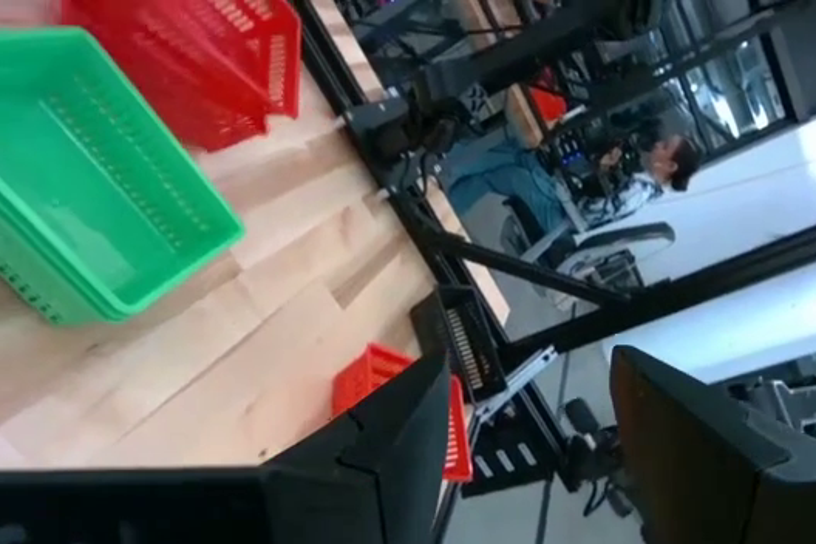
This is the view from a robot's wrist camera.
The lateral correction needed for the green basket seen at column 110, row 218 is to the left.
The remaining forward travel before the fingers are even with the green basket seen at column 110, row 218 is 23.4 cm.
